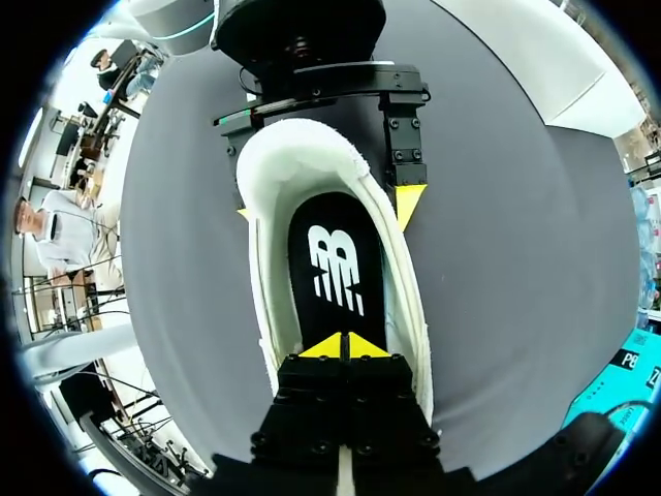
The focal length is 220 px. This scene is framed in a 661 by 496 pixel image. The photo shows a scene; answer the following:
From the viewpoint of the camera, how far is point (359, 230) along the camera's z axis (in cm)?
12.8

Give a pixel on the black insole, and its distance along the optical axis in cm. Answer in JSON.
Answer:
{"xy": [336, 269], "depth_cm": 13.3}

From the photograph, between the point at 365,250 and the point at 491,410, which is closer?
the point at 365,250

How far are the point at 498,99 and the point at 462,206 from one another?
0.15m

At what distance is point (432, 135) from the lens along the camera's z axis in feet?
0.54

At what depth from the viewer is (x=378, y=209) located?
3.58 inches

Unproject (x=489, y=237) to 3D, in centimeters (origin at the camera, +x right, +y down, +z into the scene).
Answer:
(12.3, -1.5, 15.7)

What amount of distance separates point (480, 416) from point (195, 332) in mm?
336

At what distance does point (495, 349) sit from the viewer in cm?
15.4

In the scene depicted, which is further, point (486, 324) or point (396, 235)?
point (486, 324)

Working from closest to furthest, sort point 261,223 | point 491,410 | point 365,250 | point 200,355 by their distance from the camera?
point 261,223 → point 365,250 → point 491,410 → point 200,355

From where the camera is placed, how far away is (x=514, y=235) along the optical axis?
0.503 ft

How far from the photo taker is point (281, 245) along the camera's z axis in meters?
0.12

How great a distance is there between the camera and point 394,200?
135 mm

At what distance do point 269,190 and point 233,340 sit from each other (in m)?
0.17

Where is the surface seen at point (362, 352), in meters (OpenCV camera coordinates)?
(0.007, 0.046, 0.094)

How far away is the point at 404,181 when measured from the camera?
12.2 cm

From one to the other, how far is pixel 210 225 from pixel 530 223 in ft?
1.05
